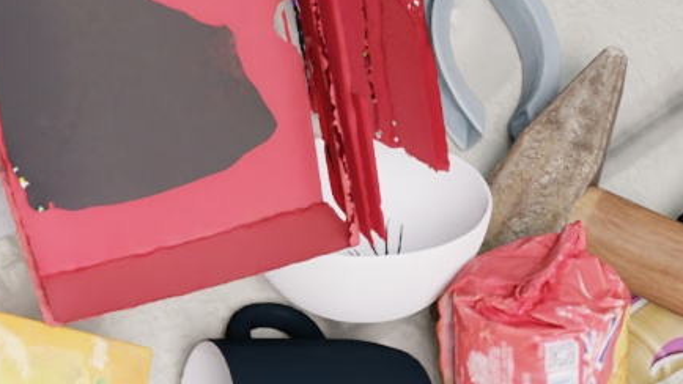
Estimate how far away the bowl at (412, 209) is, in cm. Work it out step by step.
Opposite edges: (460, 158), (321, 318)
Physical span ≈ 9.7 cm
Span in pixels = sqrt((460 - 321)^2 + (318 - 158)^2) = 212 px
Focal length ≈ 1440 px
Depth = focal length * physical span / span in pixels = 1440 * 9.7 / 212 = 65.9 cm
